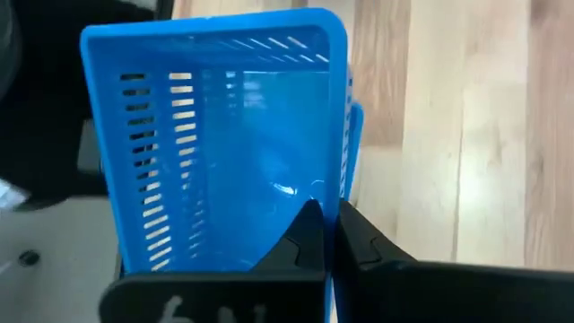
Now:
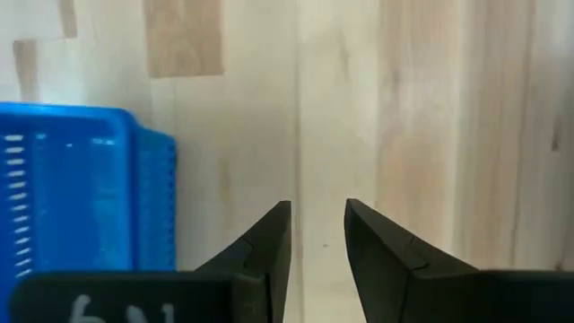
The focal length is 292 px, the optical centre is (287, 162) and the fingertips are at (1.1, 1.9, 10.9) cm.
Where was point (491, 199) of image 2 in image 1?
out of view
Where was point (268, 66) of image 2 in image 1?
[435, 148]
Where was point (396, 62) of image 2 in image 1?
[543, 150]
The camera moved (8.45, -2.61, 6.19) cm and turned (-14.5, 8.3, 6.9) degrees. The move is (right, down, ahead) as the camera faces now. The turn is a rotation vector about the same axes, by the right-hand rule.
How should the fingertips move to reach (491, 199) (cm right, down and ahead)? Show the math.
Same point in image 1: out of view, so can't triangulate
Depth by eye ≈ 15.6 cm
Right of the camera ≈ 11.1 cm
Down from the camera ≈ 2.0 cm
Offset = (right, down, depth) − fingertips = (11.1, 2.0, 15.6) − (1.1, 1.9, 10.9) = (10.0, 0.1, 4.7) cm
If I closed now, would that point be between the fingertips? no
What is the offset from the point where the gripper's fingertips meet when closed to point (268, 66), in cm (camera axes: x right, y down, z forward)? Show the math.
Same point in image 1: (435, 148)
Lens distortion: small
Without the rotation = (435, 148) rotated by (14.5, -8.3, -6.9) degrees = (384, 59)
Parallax in x = 384 − 268 = 116 px
Pixels from centre = 384 − 287 = 97 px
Depth = (focal length × move right − pixels from centre × move ahead) / parallax = (292 × 8.45 − 97 × 6.19) / 116 = (2467.4 − 600.43) / 116 = 1866.97 / 116 = 16.1 cm
Right of the camera = (x − centre x) × depth / focal length = (268 − 287) × 16.1 / 292 = -1.0 cm
Down from the camera = (y − centre y) × depth / focal length = (66 − 162) × 16.1 / 292 = -5.3 cm
Offset = (right, down, depth) − fingertips = (-1.0, -5.3, 16.1) − (1.1, 1.9, 10.9) = (-2.1, -7.2, 5.2) cm
If I closed now, would that point be between the fingertips? no
